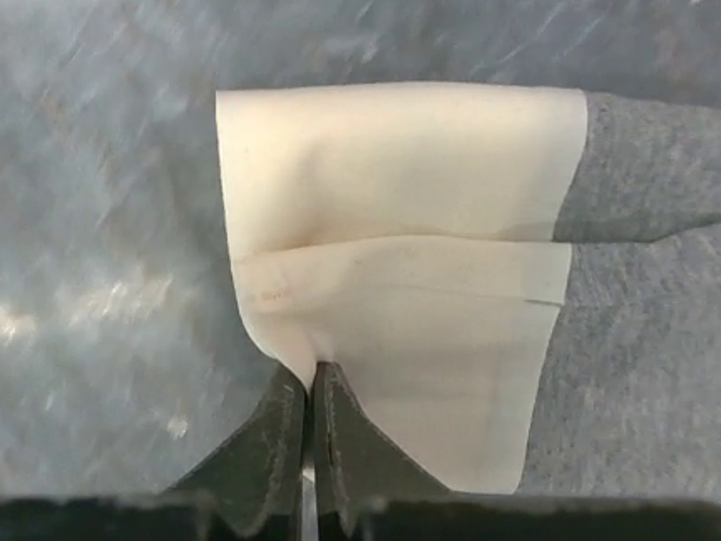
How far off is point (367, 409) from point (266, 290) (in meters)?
0.036

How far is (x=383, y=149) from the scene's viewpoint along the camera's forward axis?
13.6 cm

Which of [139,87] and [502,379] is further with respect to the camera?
[502,379]

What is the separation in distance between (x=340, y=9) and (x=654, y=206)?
0.081 m

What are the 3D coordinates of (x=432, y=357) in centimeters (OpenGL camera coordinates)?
(1.6, -2.0, -15.1)

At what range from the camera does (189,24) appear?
0.431 ft

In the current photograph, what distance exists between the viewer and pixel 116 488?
0.508 feet

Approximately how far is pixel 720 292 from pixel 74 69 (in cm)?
15.1

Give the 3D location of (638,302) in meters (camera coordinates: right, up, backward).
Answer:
(0.064, -0.007, -0.154)

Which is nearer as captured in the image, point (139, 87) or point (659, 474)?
point (139, 87)

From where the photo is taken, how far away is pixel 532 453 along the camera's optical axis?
162mm

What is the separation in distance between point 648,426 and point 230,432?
0.333 feet

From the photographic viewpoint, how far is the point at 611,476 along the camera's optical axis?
165 mm

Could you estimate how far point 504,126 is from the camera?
0.454 ft

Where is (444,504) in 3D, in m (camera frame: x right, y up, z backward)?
(0.004, -0.012, -0.035)

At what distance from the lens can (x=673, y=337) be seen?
0.157 meters

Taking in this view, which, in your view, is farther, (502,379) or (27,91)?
(502,379)

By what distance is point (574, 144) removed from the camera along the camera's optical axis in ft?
0.469

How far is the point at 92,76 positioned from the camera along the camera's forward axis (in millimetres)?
132
